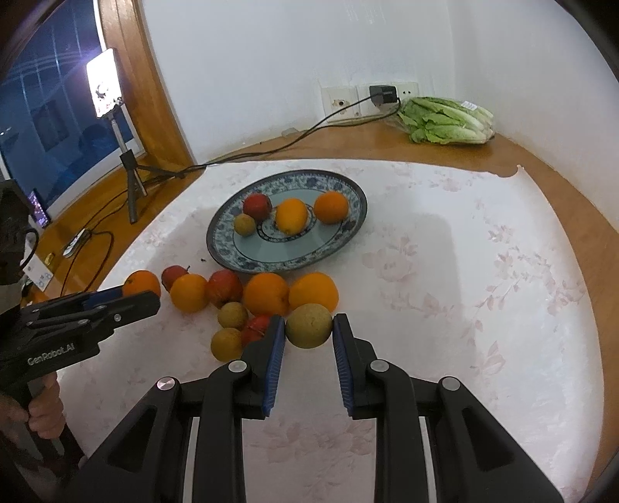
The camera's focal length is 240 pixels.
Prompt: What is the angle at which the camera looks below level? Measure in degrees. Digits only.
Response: 45

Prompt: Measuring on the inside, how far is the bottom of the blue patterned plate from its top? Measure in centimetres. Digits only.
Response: 1.4

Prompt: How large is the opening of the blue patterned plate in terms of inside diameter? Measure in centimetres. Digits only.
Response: 16.1

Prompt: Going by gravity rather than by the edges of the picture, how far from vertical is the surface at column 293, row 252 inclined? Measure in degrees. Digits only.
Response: 87

